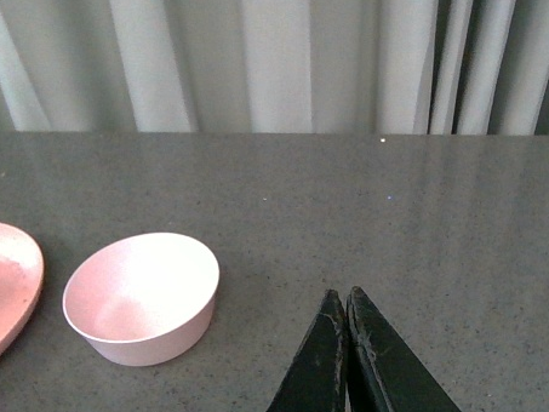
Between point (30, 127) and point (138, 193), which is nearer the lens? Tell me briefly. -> It's point (138, 193).
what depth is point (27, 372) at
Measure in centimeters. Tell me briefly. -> 37.6 cm or so.
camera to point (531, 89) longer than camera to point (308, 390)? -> Yes.
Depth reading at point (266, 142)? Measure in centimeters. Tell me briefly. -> Looks like 68.5 cm.
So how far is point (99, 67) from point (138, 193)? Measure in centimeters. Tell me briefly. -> Looks like 24.0 cm.
